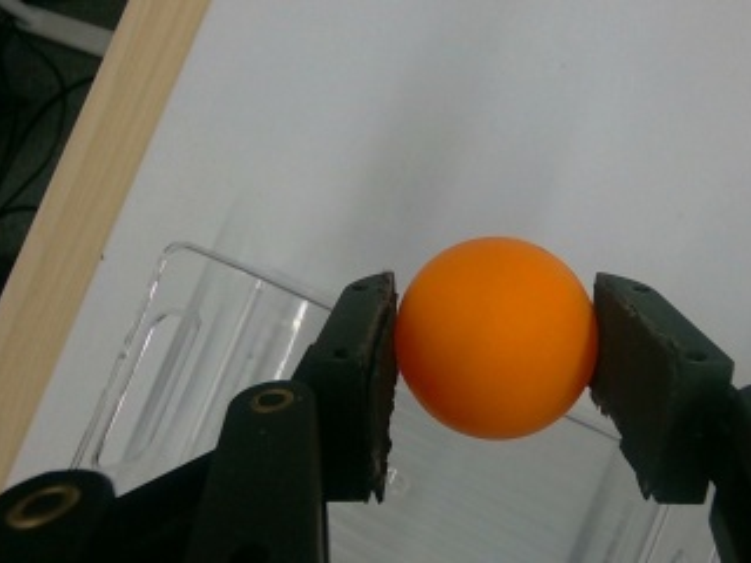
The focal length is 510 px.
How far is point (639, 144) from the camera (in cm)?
27.2
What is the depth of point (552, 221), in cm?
27.9
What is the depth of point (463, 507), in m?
0.271
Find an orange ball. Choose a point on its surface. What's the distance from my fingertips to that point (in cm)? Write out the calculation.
Where the fingertips would meet: at (494, 315), depth ≈ 11.4 cm
Orange ball: at (496, 320), depth ≈ 7.9 cm
Ahead = object depth - fingertip depth = 7.9 - 11.4 = -3.5 cm
Right of the fingertips ≈ -0.3 cm
Down from the fingertips ≈ -0.2 cm
Distance = √(ahead² + right² + down²) = √((-3.5)² + (-0.3)² + (-0.2)²) = 3.5 cm
